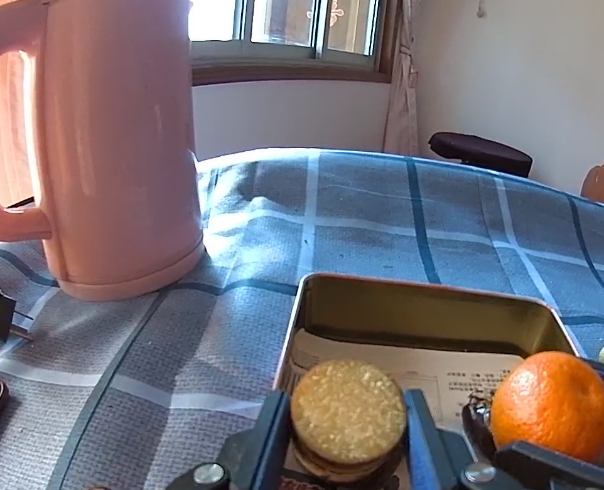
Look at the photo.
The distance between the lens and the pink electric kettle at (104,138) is 22.5 centimeters.
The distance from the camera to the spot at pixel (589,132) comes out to 183.9 centimeters.
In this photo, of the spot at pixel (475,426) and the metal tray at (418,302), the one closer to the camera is the spot at pixel (475,426).
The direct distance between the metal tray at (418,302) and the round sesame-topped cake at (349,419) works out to 12.6 centimeters.
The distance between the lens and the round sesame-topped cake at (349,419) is 9.6 centimeters.
